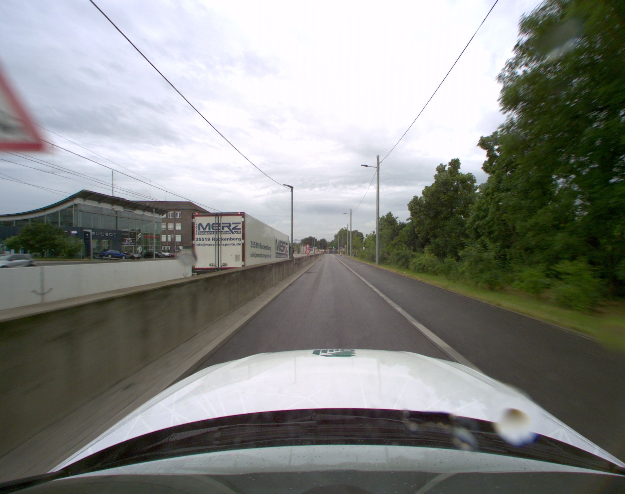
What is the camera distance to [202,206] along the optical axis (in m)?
11.7

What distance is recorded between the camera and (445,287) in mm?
9104

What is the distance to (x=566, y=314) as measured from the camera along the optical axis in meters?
5.34

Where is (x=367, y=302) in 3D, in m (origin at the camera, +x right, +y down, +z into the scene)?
(1.60, 1.59, 7.35)

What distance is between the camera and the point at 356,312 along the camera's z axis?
6.34m

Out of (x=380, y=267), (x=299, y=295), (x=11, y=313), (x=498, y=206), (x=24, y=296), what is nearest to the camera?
(x=299, y=295)

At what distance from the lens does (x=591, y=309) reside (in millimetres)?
6649

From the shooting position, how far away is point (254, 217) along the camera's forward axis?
14757mm

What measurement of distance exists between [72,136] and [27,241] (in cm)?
5628

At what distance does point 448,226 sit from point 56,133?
20539 millimetres

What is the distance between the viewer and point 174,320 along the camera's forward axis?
3993mm

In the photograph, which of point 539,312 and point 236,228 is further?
point 236,228

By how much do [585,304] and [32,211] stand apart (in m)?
68.5

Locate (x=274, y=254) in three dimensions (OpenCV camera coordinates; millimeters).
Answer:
(-2762, 542, 19478)

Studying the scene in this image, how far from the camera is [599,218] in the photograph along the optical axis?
27.6 feet

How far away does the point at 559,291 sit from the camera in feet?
21.9

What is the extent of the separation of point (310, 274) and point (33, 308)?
1192 cm

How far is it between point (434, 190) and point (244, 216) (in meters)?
17.6

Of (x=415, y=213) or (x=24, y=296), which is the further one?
(x=415, y=213)

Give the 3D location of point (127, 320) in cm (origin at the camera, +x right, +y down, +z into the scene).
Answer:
(-207, 82, 307)

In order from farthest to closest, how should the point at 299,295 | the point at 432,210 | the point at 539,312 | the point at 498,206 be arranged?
the point at 432,210 > the point at 498,206 > the point at 299,295 > the point at 539,312

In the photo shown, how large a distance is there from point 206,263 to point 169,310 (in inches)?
345

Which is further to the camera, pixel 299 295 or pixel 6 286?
pixel 6 286
